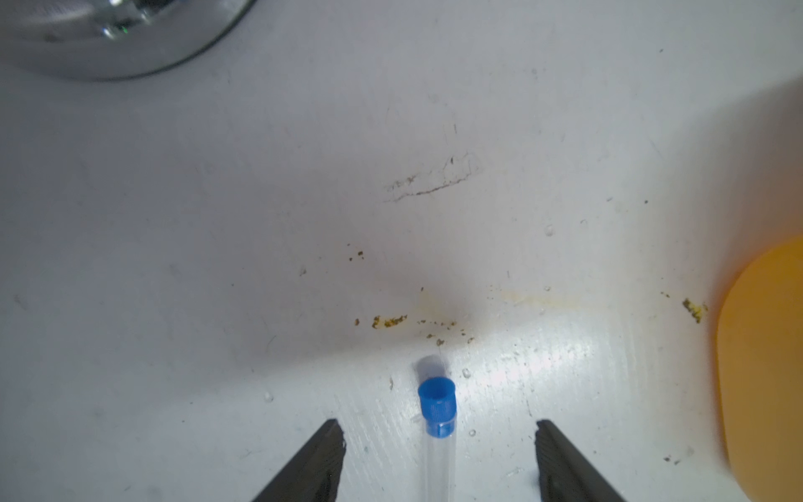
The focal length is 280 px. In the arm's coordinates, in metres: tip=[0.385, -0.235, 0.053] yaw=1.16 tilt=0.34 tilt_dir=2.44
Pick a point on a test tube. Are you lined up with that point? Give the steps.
Test tube: at (436, 391)
Where the gripper would land: (411, 370)
Gap right in the picture ~ 0.010 m
Gap up in the picture ~ -0.005 m
Picture right, in the arm's axes = (cos(yaw), sin(yaw)) = (cos(1.16), sin(1.16)) = (0.399, 0.917)
Picture up, in the arm's axes = (-sin(yaw), cos(yaw)) = (-0.917, 0.399)
Move = gap right * picture right + gap up * picture up = 0.010 * (0.399, 0.917) + (-0.005) * (-0.917, 0.399) = (0.009, 0.007) m
Goal = tip + move = (0.385, -0.235) + (0.009, 0.007) = (0.394, -0.228) m
Distance to move = sqrt(0.009**2 + 0.007**2) = 0.011 m
Lined up (within 0.02 m)? 0.011 < 0.02, so yes
